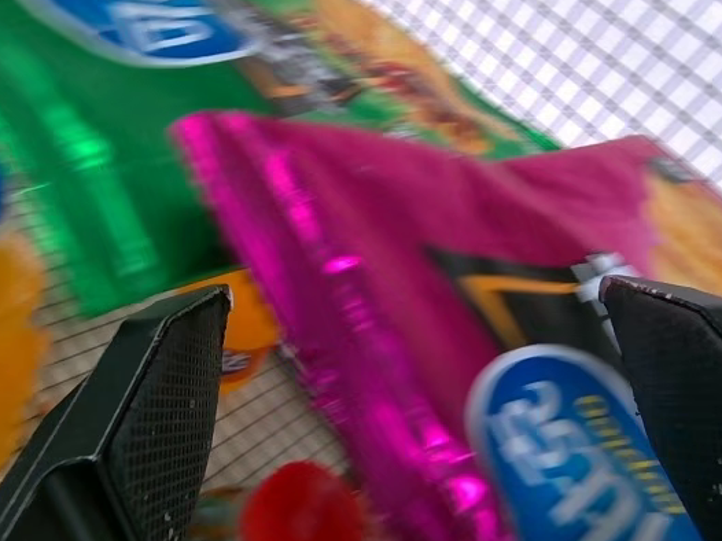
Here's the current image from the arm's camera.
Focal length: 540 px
What's the 3D distance the surface at (x=444, y=98) to the shiny magenta snack bag located at (x=471, y=350)? I need it in inches. -> 5.0
How far away from the viewer does the shiny magenta snack bag located at (x=471, y=350) sit? I need it in inches. -> 3.9
Does the surface at (x=106, y=201) lie farther from the camera than the surface at (x=380, y=213)? Answer yes or no. -> No
The surface at (x=449, y=287) vs the surface at (x=110, y=157): is the first one farther from the camera? Answer yes or no. -> Yes
Say the depth of the surface at (x=444, y=98). I need it in inches. -> 7.9
